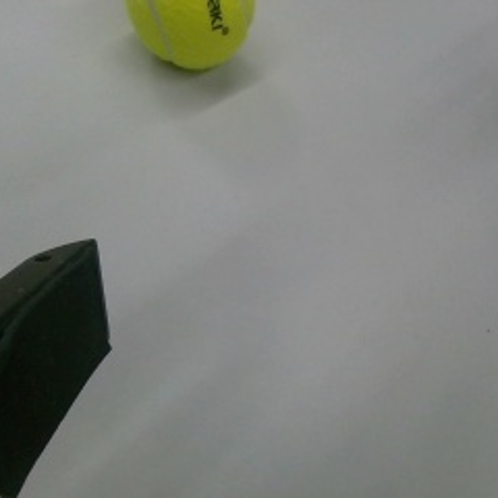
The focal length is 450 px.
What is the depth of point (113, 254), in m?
0.195
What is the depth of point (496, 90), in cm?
31.8
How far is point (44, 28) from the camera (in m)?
0.245
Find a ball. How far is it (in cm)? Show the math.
Position in the image: (191, 30)
Edges: (137, 35), (247, 35)
Size in the image = 247 − 137 = 110 px
True size ≈ 5.5 cm
Depth = focal length × true size / size in the image = 450 × 5.5 / 110 = 22.5 cm
